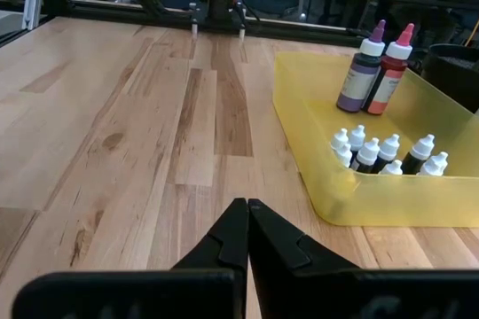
Q: Is the gripper's aim off the translucent yellow tray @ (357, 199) by no more than 5 centimetres?
A: No
Q: How far does the dark pot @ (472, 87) sit to either side of the jaws, in cm? No need to be exact. Spell it out.
A: Right by twenty-seven centimetres
Q: What distance is the translucent yellow tray from the camera at, in cm? No need to be exact. Spell it out.
A: Twenty-three centimetres
Q: Project the fingertip-to-dark pot vector onto the approach axis: how long is it, in cm? No need to be exact. Spell it out.
A: Twenty-three centimetres
Q: Given the wrist camera frame, should the end effector be moved up or down to point directly at the dark pot?
A: Up
